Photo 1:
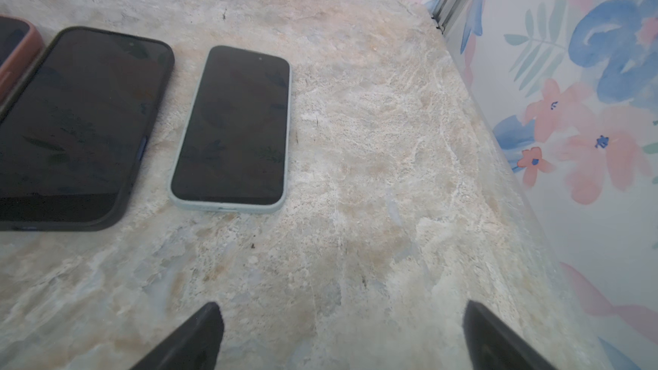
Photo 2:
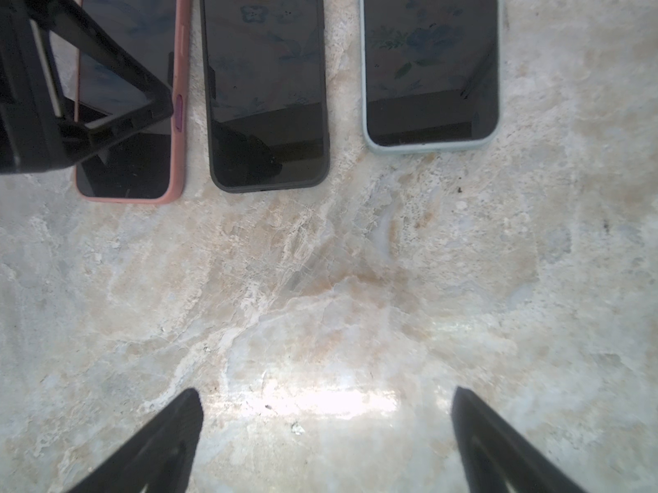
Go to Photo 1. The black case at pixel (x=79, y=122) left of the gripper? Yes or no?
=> yes
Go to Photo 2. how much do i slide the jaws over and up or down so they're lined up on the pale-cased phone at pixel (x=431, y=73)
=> Shift it 58 mm to the right and 99 mm up.
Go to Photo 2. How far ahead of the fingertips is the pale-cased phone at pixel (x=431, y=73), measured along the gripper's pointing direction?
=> 110 mm ahead.
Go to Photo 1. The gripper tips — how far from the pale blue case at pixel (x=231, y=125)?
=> 152 mm in a straight line.
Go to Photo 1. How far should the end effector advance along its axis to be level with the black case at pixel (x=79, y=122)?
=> Approximately 98 mm.
